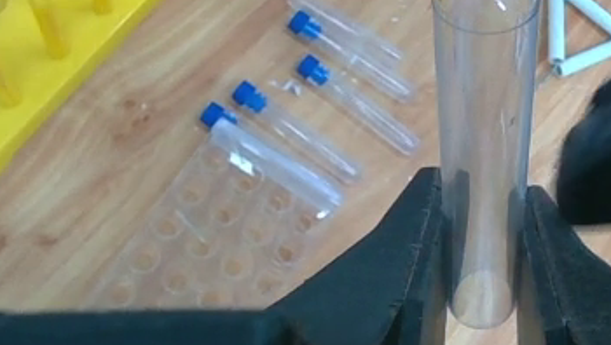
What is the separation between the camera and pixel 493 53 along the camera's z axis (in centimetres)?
8.4

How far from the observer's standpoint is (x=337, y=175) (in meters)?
0.44

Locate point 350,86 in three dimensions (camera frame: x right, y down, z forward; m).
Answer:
(0.027, -0.051, 0.449)

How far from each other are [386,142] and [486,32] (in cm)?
36.6

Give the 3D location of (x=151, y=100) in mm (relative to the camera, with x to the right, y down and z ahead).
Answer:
(-79, -40, 430)

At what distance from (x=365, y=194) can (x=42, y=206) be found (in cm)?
16.2

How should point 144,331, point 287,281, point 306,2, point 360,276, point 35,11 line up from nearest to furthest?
point 144,331
point 360,276
point 35,11
point 287,281
point 306,2

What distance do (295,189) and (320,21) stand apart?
10.2 cm

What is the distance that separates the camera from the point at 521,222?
115mm

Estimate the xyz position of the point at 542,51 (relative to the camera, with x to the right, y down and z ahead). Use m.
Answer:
(0.153, -0.079, 0.472)

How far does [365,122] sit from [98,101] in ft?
0.47

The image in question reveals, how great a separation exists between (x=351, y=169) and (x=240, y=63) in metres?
0.09

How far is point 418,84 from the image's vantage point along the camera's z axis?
456 millimetres

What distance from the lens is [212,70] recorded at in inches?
17.25

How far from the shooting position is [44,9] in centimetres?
38.7

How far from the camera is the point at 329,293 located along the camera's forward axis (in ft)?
0.30

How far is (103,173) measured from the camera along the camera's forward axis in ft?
1.37

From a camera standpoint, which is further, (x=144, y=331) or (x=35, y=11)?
(x=35, y=11)

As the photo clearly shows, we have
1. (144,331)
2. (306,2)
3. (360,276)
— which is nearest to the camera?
(144,331)

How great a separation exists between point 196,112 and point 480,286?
0.33 meters

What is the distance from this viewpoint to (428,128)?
17.79 inches

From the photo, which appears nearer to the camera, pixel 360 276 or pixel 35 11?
pixel 360 276
